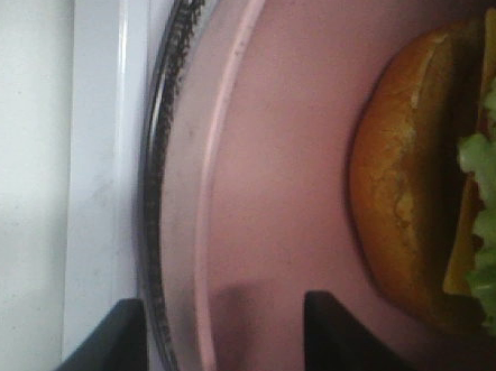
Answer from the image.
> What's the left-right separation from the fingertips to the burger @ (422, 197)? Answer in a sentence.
My estimate is 5.8 cm right.
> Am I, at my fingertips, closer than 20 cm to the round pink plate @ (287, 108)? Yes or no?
yes
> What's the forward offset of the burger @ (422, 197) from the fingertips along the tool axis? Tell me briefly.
4.6 cm ahead.
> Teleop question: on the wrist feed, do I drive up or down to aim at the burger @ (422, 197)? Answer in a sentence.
Move up in the image.
